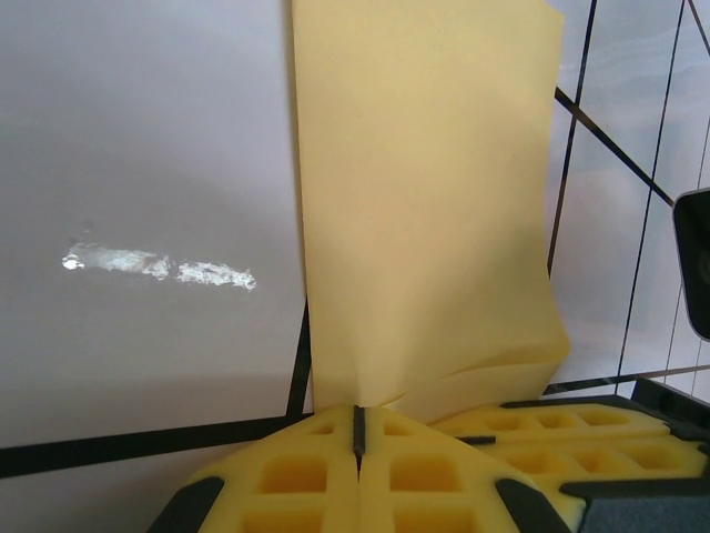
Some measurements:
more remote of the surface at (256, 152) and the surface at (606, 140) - the surface at (606, 140)
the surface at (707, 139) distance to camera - 11.4 inches
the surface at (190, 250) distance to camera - 2.7 inches
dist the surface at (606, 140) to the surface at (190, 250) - 6.8 inches
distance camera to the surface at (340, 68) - 3.3 inches
